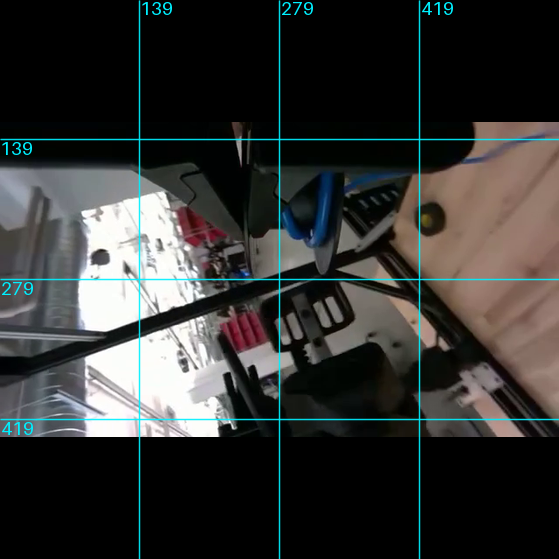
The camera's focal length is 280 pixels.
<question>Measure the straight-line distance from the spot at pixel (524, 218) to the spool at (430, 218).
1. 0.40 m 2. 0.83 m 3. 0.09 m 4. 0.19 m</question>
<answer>4</answer>
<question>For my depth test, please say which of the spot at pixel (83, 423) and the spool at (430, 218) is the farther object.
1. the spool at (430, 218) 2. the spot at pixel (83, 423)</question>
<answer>2</answer>
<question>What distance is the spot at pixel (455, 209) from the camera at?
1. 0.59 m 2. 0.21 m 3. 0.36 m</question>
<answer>1</answer>
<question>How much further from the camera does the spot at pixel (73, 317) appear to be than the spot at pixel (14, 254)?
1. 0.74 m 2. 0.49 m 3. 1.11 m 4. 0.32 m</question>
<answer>2</answer>
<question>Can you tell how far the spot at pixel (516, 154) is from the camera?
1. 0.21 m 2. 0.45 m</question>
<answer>2</answer>
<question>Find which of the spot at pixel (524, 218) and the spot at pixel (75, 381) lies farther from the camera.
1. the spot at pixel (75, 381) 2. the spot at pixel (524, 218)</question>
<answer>1</answer>
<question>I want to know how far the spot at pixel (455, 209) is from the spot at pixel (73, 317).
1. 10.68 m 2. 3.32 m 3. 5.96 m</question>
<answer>2</answer>
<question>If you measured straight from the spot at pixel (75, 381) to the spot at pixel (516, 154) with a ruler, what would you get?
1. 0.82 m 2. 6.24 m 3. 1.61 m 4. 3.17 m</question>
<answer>4</answer>
